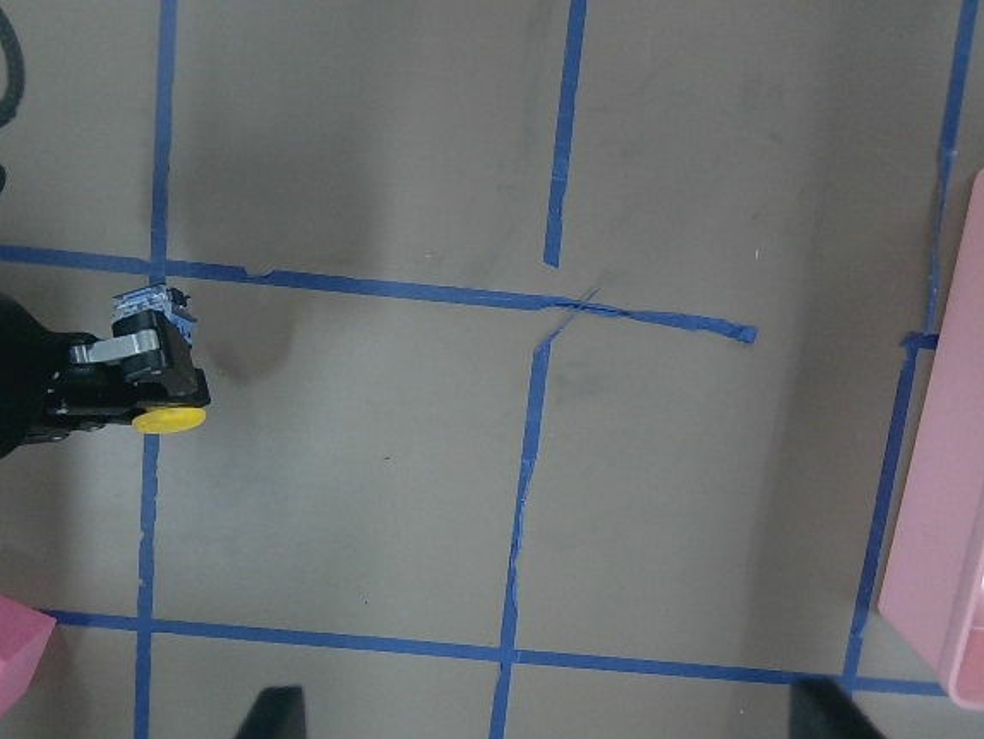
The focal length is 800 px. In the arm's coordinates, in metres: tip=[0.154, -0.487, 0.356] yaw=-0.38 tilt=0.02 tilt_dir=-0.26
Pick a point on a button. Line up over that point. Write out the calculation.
Button: pixel (170, 419)
Spot straight below the gripper: (493, 448)
Error right in the image ≈ -0.172 m
Error up in the image ≈ 0.032 m
Image right, in the arm's axes = (cos(yaw), sin(yaw)) = (cos(-0.38), sin(-0.38)) = (0.929, -0.371)
Image up, in the arm's axes = (-sin(yaw), cos(yaw)) = (0.371, 0.929)
Move = error right × image right + error up × image up = -0.172 × (0.929, -0.371) + 0.032 × (0.371, 0.929) = (-0.148, 0.094) m
Goal = tip + move = (0.154, -0.487) + (-0.148, 0.094) = (0.006, -0.393) m
Length of the move = √((-0.148)² + 0.094²) = 0.175 m
Lined up before moving (within 0.02 m)? 0.175 ≥ 0.02, so no
